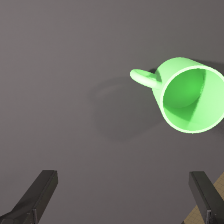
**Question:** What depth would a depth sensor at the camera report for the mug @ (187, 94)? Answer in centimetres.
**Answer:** 32.1 centimetres

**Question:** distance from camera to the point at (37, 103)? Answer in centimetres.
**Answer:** 34.6 centimetres

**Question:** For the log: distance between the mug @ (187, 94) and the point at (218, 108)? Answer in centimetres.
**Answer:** 6.9 centimetres

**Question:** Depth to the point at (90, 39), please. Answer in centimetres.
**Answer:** 30.8 centimetres

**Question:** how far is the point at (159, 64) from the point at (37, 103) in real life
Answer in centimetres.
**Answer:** 19.1 centimetres

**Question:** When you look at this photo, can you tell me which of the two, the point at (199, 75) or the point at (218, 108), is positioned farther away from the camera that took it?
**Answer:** The point at (199, 75)

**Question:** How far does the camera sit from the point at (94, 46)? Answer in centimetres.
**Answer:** 31.2 centimetres

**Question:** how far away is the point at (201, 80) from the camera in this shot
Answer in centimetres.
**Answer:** 31.3 centimetres

